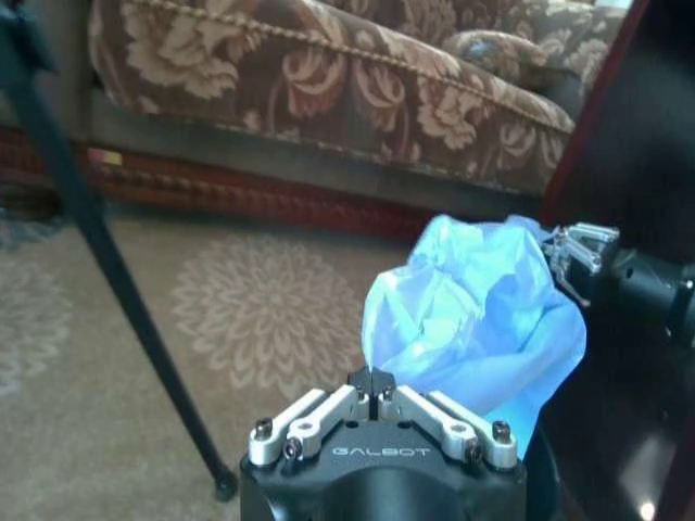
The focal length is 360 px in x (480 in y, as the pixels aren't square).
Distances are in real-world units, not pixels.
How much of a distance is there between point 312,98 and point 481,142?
0.475m

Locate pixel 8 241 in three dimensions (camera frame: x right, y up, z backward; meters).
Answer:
(-0.694, 0.034, -0.709)

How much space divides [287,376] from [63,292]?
44.2 centimetres

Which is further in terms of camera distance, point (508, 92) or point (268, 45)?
point (508, 92)

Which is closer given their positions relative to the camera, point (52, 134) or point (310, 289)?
point (52, 134)

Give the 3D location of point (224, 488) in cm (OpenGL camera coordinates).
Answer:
(-18.9, -24.7, -51.6)

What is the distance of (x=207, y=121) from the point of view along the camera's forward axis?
0.708 m

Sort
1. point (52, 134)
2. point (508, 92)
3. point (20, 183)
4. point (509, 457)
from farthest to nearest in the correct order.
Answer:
1. point (508, 92)
2. point (20, 183)
3. point (52, 134)
4. point (509, 457)

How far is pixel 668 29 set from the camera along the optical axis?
0.561 m

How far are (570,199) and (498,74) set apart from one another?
599 millimetres

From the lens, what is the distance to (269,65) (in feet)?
2.320

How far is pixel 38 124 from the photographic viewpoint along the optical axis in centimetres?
26.8

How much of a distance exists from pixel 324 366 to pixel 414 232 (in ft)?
1.582

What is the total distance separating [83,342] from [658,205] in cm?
96.8

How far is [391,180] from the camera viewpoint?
39.45 inches

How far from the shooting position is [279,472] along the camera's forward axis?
121 millimetres

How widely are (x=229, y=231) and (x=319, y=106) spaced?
0.388m

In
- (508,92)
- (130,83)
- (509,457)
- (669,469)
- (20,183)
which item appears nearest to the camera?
(509,457)

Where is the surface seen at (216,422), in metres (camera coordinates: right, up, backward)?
(-0.231, -0.202, -0.598)

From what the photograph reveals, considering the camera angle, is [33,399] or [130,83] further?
[130,83]

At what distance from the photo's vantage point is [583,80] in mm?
1176

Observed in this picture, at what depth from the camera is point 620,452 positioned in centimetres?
56.5

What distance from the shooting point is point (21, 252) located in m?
0.702
